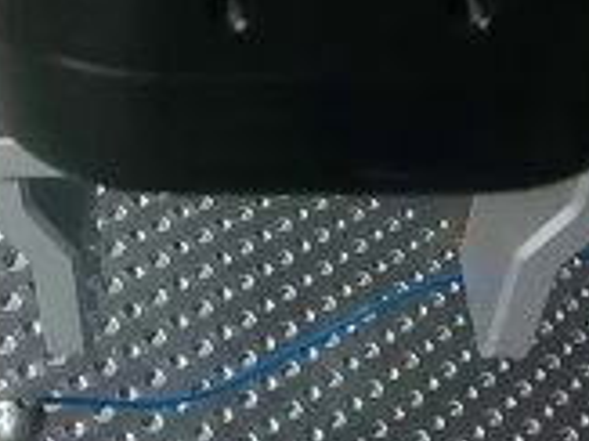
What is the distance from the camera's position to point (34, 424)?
215 millimetres

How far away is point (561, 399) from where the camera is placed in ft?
1.72

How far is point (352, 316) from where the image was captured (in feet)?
1.60

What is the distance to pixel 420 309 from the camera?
518 mm

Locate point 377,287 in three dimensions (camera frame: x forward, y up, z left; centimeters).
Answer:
(51.2, -3.1, -3.8)

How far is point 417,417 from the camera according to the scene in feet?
1.55

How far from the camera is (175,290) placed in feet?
1.50

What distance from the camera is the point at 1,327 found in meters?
0.41

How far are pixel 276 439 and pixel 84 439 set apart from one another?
80 millimetres

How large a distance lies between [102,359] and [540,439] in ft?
0.67

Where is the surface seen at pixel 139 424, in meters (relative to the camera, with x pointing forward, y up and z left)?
(0.408, -0.077, 0.059)

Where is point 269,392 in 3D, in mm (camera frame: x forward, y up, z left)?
(445, -70, 10)

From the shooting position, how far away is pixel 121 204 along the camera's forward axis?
47.3 cm

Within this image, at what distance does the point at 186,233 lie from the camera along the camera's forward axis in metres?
0.48

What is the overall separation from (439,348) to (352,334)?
45 mm
